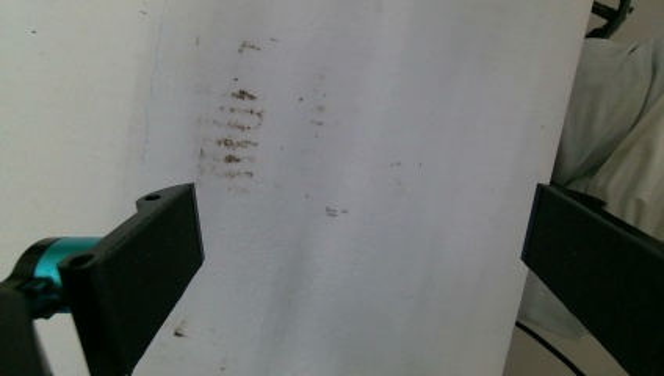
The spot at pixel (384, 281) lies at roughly 0.256 m from the camera.
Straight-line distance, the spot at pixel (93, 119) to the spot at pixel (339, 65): 0.173 m.
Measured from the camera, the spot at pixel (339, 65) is 0.239 m away.
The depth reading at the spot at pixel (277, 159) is 0.242 m.
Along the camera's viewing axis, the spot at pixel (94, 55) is 0.226 m out.
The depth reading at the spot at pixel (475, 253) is 0.259 m.
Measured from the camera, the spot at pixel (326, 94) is 0.240 m away.
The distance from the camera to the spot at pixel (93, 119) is 0.230 m.
